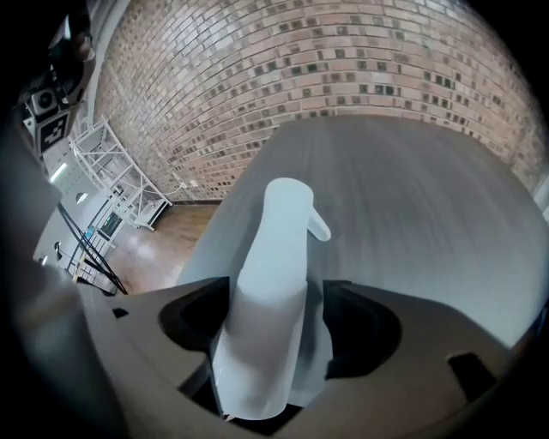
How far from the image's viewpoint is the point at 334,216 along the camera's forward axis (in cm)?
15.6

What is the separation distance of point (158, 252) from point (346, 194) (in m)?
2.21

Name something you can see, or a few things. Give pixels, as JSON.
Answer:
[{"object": "metal rack", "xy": [111, 171]}]

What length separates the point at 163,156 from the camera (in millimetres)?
1152

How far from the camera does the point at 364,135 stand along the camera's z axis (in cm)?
28.5

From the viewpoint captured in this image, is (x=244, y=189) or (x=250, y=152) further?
(x=250, y=152)

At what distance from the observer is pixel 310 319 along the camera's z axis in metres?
0.10

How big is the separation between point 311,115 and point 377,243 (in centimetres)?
75.2

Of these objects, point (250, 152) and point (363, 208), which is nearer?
point (363, 208)

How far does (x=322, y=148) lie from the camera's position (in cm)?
28.1

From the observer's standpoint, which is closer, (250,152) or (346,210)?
(346,210)

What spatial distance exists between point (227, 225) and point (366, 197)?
0.21 metres

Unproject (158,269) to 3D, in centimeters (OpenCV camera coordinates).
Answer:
(-146.6, 67.4, 123.5)

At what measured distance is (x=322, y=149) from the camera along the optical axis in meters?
0.28

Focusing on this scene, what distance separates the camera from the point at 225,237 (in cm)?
17.9

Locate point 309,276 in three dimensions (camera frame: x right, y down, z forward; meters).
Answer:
(0.035, 0.061, 0.121)

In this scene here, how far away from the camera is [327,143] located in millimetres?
293

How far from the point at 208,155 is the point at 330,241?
122.3 cm
